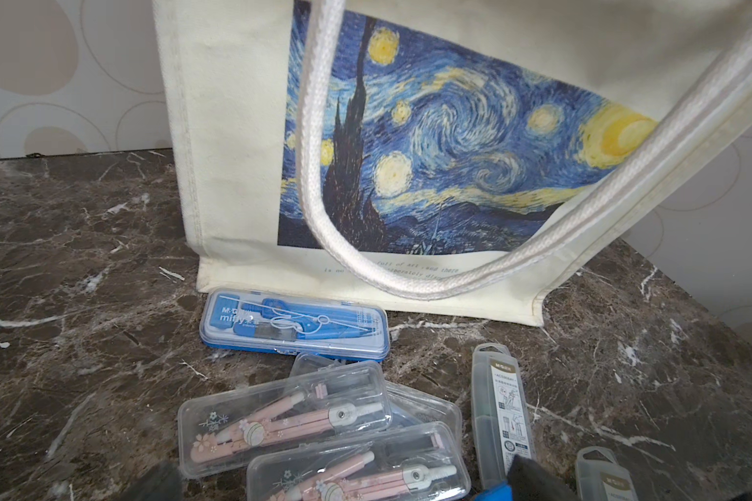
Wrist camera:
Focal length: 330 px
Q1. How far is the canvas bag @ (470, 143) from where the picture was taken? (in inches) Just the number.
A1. 8.8

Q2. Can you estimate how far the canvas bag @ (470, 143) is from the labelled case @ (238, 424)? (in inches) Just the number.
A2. 9.2

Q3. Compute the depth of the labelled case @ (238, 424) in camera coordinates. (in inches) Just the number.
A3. 8.3

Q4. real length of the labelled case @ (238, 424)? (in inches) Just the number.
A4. 5.4

